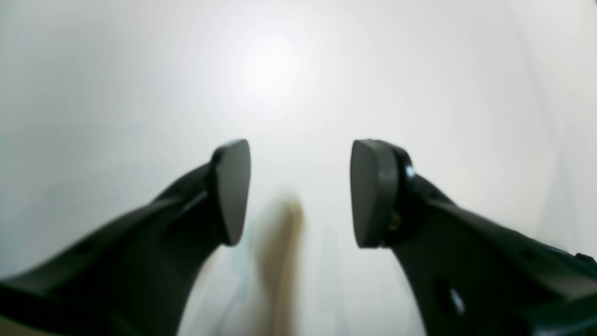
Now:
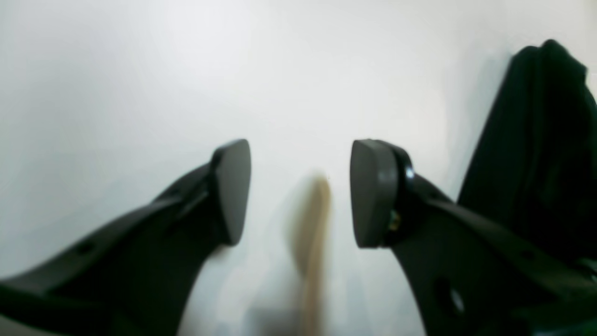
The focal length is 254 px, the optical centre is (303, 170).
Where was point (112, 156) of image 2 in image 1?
[306, 211]
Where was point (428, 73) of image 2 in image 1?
[494, 169]
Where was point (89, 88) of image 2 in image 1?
[301, 171]
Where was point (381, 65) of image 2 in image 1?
[461, 162]
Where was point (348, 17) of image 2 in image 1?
[441, 131]
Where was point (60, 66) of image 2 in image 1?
[291, 158]
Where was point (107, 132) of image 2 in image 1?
[305, 196]
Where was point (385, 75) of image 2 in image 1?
[463, 170]
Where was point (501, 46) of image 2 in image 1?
[552, 150]
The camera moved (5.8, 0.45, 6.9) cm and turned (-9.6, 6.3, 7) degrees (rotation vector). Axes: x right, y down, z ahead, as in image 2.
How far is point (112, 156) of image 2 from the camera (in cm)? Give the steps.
Same point in image 1: (306, 211)
Lens distortion: small
With the camera's turn undone = (306, 211) rotated by (9.6, -6.3, -7) degrees = (280, 169)
Disparity in x = 280 - 112 = 168 px
Pixels from centre = 280 - 303 = -23 px
Depth = (focal length × move right - pixels from centre × move ahead) / disparity = (254 × 5.8 - (-23) × 6.9) / 168 = (1473.2 - (-158.7)) / 168 = 1631.9 / 168 = 9.7 cm
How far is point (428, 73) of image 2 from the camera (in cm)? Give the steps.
Same point in image 1: (494, 169)
Lens distortion: small
With the camera's turn undone = (494, 169) rotated by (9.6, -6.3, -7) degrees = (453, 107)
Disparity in y = 107 - 73 = 34 px
Pixels from centre = 107 - 170 = -63 px
Depth = (focal length × move down - pixels from centre × move ahead) / disparity = (254 × 0.45 - (-63) × 6.9) / 34 = (114.3 - (-434.7)) / 34 = 549 / 34 = 16.1 cm
